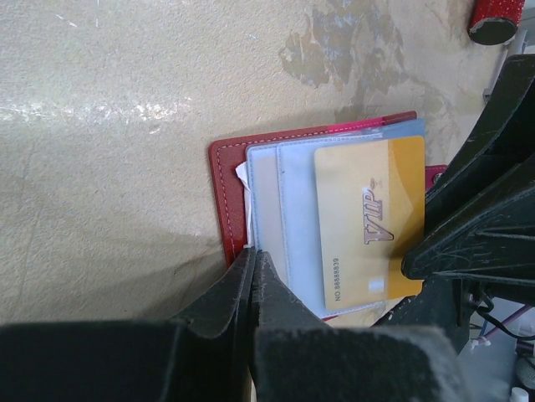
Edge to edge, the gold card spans 5.2 centimetres.
